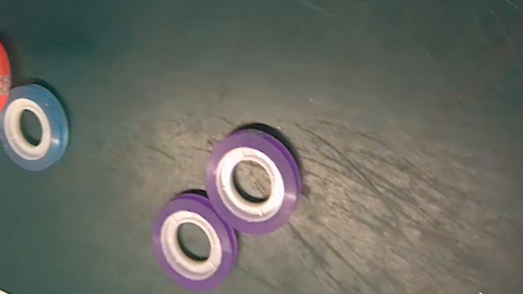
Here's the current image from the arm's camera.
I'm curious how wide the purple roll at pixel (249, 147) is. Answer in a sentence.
A gripper closing on the purple roll at pixel (249, 147) needs an opening of about 0.053 m.
